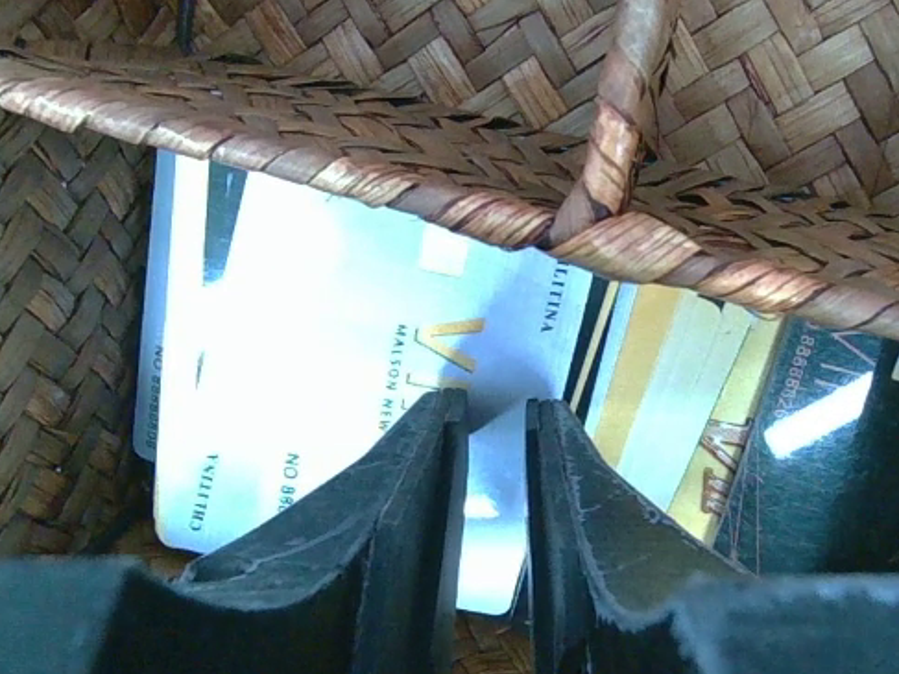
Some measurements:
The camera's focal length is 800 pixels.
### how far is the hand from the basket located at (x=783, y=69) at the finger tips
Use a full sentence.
The separation between the fingertips and the basket located at (x=783, y=69) measures 0.082m.

